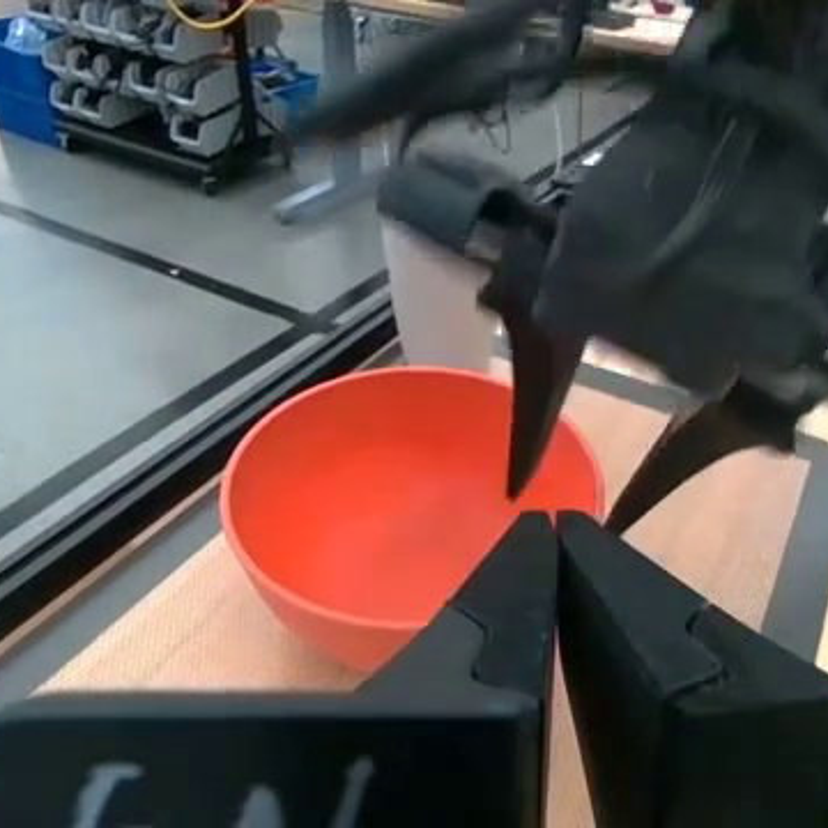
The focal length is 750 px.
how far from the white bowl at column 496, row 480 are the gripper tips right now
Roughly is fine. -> I can't find the white bowl in this picture.
